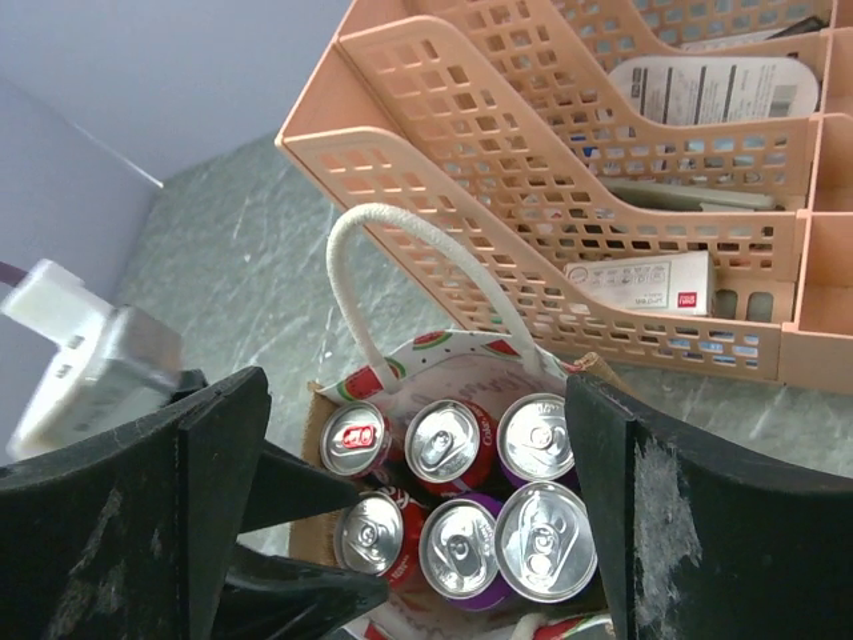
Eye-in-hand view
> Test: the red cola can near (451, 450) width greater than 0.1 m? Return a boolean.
False
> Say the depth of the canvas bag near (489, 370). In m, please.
0.37 m.
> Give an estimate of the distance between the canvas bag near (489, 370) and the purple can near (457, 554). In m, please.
0.12 m.
